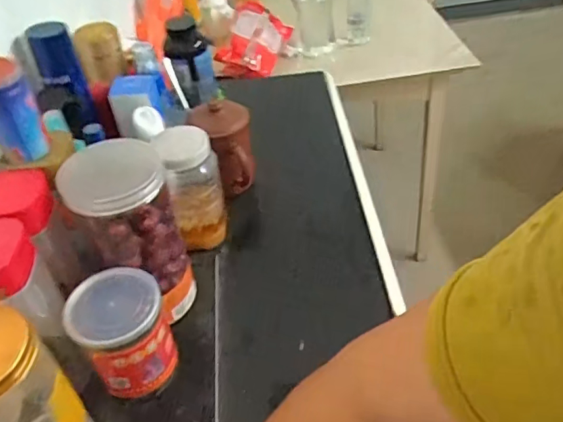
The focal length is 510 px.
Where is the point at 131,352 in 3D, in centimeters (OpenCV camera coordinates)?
(-14.0, 13.2, 47.8)

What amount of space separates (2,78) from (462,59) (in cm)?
108.5

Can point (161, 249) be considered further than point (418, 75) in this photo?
No

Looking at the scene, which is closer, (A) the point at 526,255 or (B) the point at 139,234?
(A) the point at 526,255

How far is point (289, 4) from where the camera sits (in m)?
1.828

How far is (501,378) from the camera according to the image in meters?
0.228

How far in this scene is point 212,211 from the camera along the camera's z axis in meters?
0.671

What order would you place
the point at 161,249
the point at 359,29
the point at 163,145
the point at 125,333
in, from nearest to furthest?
the point at 125,333
the point at 161,249
the point at 163,145
the point at 359,29

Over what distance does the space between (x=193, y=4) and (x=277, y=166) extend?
0.617 metres

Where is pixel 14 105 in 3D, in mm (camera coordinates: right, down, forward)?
(-247, -98, 473)

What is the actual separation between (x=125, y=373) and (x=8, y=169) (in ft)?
0.756

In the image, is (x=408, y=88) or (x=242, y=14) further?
(x=242, y=14)

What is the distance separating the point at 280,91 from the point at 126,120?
1.379ft

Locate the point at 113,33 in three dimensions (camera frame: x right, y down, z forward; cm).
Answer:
(-26.0, -27.4, 79.2)

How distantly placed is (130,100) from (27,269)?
0.332 meters

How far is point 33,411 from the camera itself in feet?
1.710

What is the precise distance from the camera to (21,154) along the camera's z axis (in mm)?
499

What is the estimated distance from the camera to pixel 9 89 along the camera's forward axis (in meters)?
0.461

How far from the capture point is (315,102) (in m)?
1.073

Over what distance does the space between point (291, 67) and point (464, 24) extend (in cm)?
141.0

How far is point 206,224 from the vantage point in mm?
676

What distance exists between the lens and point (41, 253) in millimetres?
490

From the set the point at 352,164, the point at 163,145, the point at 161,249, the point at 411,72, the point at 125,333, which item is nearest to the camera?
the point at 125,333
